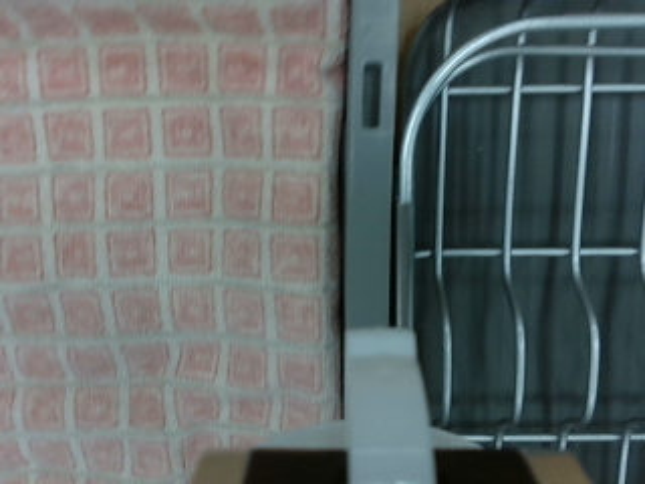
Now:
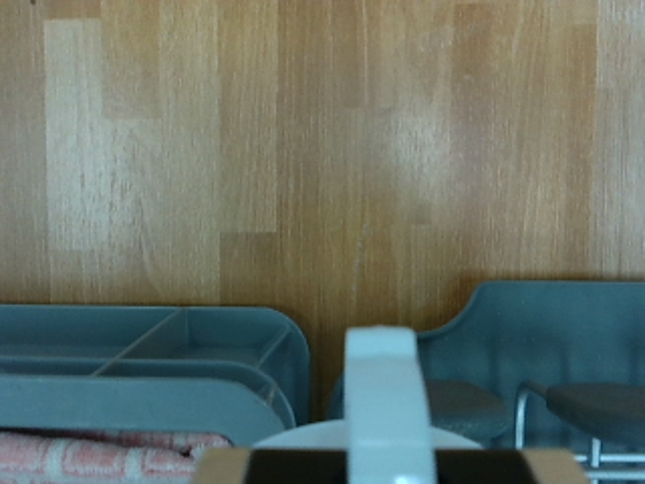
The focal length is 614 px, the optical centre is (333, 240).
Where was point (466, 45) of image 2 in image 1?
out of view
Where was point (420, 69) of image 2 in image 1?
out of view
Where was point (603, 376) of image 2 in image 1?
out of view
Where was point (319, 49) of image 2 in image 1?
out of view
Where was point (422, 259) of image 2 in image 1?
out of view
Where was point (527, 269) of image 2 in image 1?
out of view
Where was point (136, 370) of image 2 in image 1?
out of view
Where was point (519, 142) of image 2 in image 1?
out of view
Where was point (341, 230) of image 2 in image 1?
out of view
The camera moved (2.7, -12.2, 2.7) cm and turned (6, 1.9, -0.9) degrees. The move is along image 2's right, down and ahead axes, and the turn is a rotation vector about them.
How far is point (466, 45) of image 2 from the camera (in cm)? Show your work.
Same point in image 1: out of view, so can't triangulate
Depth ≈ 28.5 cm
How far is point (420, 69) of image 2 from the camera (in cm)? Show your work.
Same point in image 1: out of view, so can't triangulate
Depth ≈ 28.7 cm
